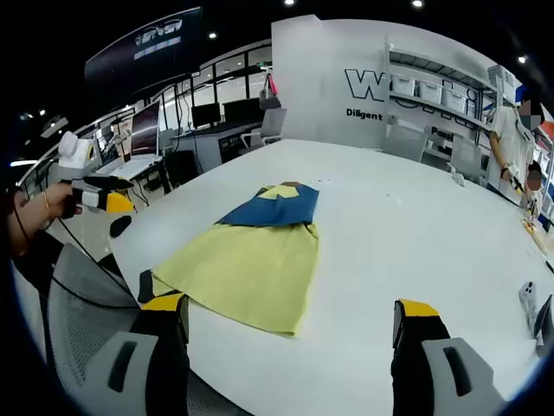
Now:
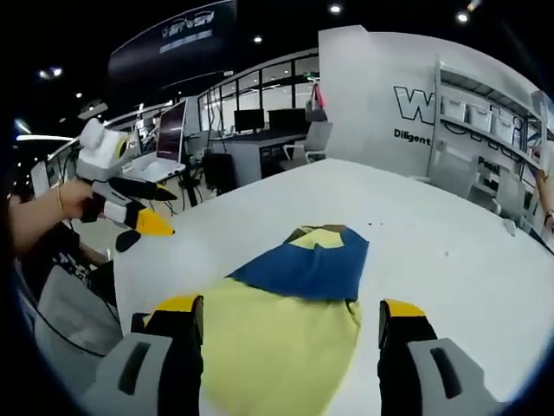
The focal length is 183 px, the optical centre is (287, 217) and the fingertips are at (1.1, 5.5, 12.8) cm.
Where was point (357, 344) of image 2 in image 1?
[318, 249]
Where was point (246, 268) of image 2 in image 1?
[229, 215]
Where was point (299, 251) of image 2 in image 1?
[266, 201]
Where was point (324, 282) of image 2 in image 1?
[286, 215]
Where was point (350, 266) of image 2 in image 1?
[305, 204]
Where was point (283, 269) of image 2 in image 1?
[256, 211]
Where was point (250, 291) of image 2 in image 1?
[234, 228]
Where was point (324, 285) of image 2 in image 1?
[287, 216]
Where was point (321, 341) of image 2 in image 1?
[291, 251]
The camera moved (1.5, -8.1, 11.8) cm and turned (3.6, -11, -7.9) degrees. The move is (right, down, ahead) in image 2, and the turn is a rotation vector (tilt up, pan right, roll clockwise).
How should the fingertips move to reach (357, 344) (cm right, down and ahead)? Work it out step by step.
Match in image 1: (318, 249)
Lens distortion: too large to triangulate
Depth ≈ 19.1 cm
Right of the camera ≈ 9.5 cm
Down from the camera ≈ 17.3 cm
Offset = (right, down, depth) - fingertips = (9.5, 17.3, 19.1) - (1.1, 5.5, 12.8) = (8.4, 11.8, 6.3) cm
Between the fingers? no
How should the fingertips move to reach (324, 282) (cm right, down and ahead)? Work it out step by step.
Match in image 1: (286, 215)
Lens distortion: too large to triangulate
Depth ≈ 28.1 cm
Right of the camera ≈ 6.0 cm
Down from the camera ≈ 10.7 cm
Offset = (right, down, depth) - fingertips = (6.0, 10.7, 28.1) - (1.1, 5.5, 12.8) = (4.9, 5.2, 15.3) cm
Between the fingers? no
